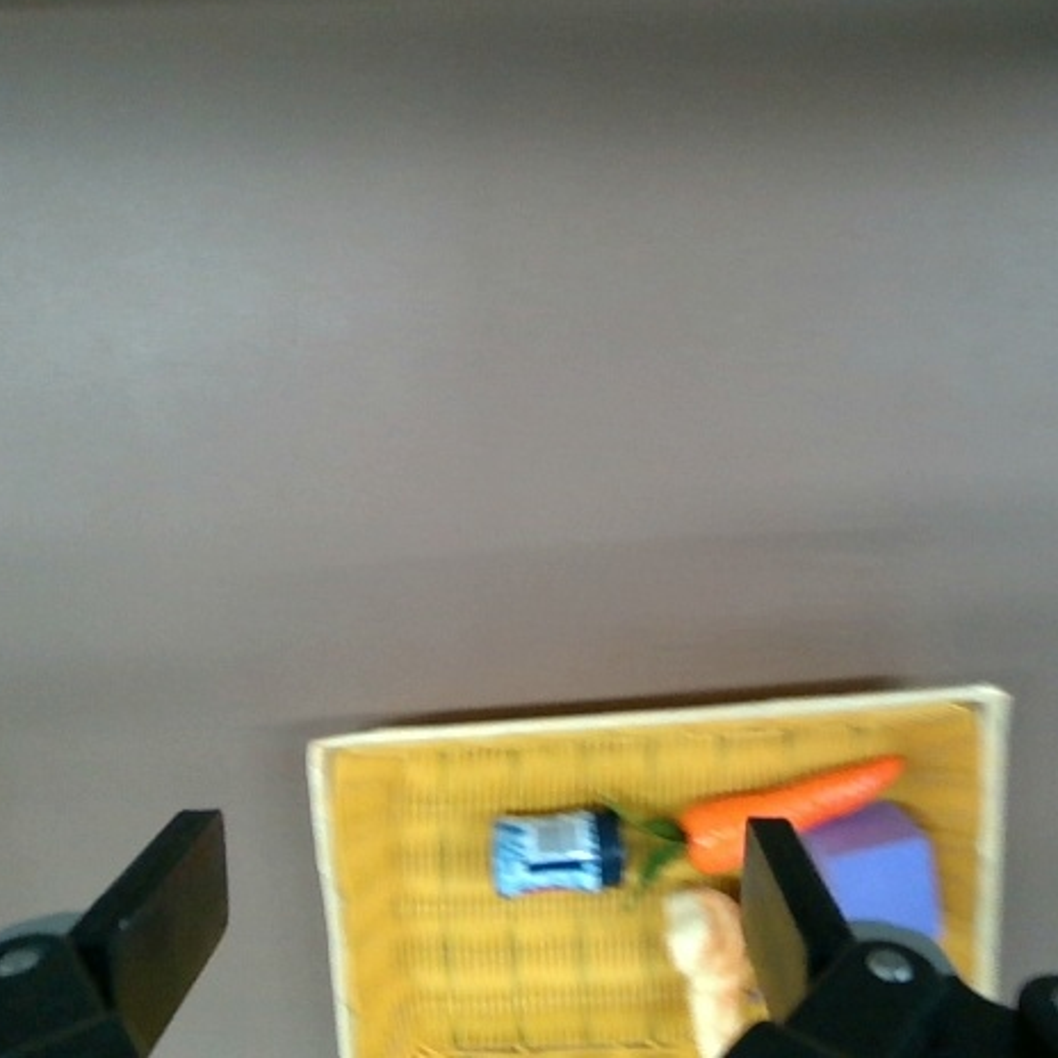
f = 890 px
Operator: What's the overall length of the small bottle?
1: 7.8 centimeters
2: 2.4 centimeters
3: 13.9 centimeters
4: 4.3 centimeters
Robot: 1: 7.8 centimeters
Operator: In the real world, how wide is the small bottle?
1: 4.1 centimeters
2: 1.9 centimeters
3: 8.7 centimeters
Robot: 1: 4.1 centimeters
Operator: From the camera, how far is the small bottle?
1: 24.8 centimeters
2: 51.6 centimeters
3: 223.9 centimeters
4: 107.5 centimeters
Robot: 2: 51.6 centimeters
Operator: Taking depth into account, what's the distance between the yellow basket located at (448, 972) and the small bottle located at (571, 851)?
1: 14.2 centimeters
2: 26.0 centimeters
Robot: 1: 14.2 centimeters
